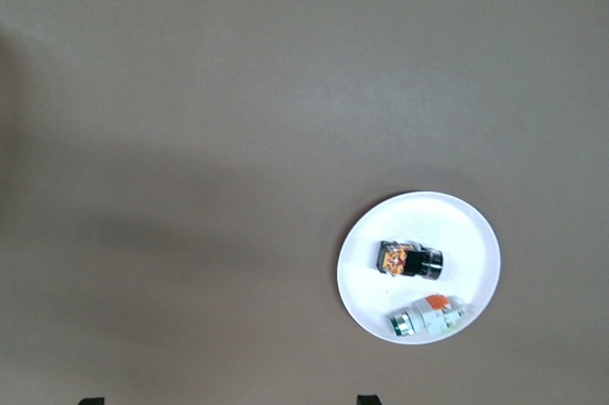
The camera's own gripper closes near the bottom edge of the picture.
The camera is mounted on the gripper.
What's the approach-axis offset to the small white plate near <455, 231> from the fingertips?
Roughly 32.7 cm.
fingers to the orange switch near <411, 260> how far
The gap is 36.0 cm.
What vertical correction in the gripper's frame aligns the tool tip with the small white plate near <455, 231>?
It's 4.2 cm up.
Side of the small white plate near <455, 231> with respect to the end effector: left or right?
Pretty sure it's right.
